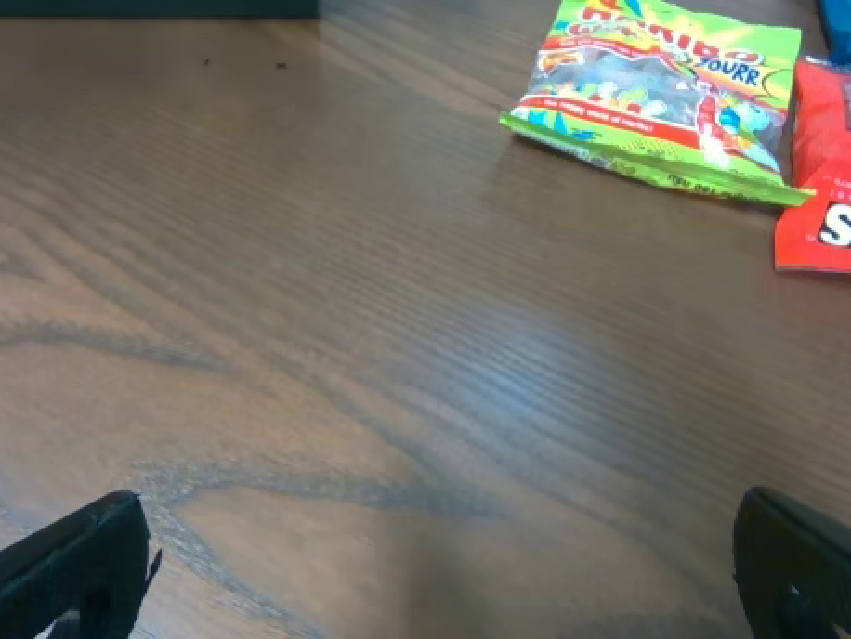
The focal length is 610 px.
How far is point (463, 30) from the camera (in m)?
0.351
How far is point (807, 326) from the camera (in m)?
0.258
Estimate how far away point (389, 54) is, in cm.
32.9
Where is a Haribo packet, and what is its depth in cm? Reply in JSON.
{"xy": [656, 97], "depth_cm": 29.2}
